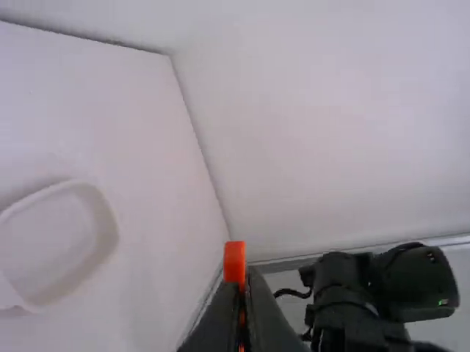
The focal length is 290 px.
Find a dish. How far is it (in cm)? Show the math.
Location: (55, 242)
Edges: (59, 183), (59, 298)
Apparent span = 298 - 183 = 115 px
True span ~ 15.8 cm
Depth = focal length * true span / apparent span = 290 * 15.8 / 115 = 39.8 cm
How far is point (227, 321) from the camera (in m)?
0.06
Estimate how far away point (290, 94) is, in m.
0.85
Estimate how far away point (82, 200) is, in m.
0.47
